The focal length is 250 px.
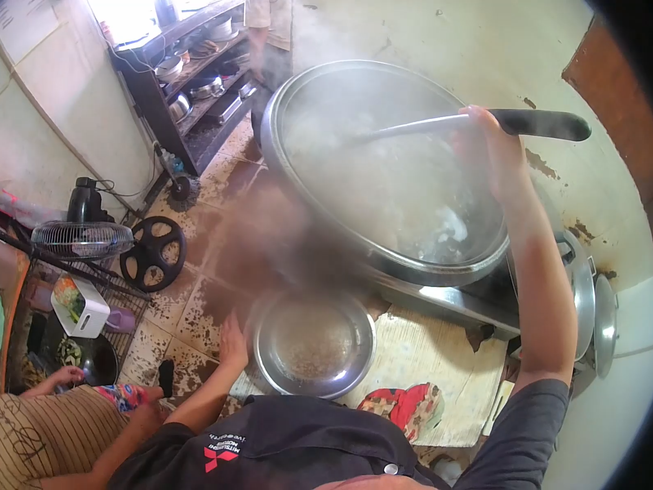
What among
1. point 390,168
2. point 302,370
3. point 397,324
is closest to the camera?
point 390,168

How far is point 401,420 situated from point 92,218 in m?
1.34

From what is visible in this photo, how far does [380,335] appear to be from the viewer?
1.837ft

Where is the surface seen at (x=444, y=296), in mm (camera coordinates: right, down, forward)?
(254, 104, 488)

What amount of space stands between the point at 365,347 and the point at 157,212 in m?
1.57

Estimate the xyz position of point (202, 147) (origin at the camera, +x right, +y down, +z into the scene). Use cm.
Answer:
(-84.1, -69.6, 150.0)

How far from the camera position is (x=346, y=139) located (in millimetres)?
456

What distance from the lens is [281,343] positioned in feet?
1.70

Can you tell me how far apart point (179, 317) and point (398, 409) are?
4.133 ft

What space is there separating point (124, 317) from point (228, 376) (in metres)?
1.17

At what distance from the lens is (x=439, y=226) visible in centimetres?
43.0

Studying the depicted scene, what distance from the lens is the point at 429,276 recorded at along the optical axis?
29.4cm

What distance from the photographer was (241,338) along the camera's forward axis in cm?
49.1

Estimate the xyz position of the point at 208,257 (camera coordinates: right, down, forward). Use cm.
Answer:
(-72.8, 7.4, 143.4)

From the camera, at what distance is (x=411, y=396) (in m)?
0.50

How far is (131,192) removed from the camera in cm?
118.3

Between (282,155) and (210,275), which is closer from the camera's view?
(282,155)

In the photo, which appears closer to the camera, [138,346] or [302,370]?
[302,370]

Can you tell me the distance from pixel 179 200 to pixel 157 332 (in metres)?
0.87

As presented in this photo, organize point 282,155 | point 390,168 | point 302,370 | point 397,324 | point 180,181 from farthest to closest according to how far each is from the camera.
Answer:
1. point 180,181
2. point 397,324
3. point 302,370
4. point 390,168
5. point 282,155

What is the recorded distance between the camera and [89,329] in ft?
2.01

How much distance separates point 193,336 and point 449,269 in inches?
53.53

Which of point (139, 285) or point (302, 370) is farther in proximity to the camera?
point (139, 285)
